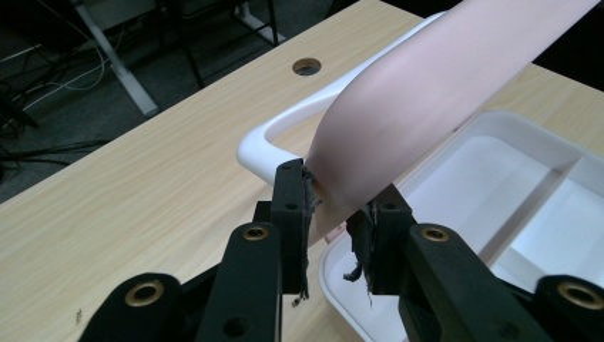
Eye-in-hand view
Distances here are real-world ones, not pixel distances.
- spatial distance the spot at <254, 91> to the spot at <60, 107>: 1.46 meters
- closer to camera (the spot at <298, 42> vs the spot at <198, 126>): the spot at <198, 126>
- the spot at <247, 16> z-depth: 1.68 meters
